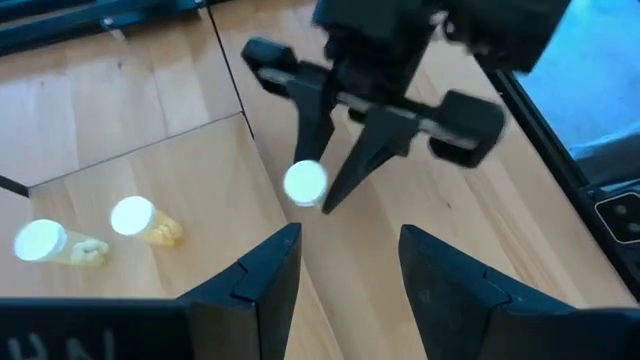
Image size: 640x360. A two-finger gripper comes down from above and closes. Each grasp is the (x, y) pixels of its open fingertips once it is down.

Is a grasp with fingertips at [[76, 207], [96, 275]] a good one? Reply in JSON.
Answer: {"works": true}

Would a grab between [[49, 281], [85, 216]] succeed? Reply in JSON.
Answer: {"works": true}

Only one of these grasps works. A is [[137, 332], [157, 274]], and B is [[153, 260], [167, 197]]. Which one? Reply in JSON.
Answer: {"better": "B", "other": "misses"}

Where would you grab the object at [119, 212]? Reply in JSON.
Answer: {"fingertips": [[131, 255], [171, 199]]}

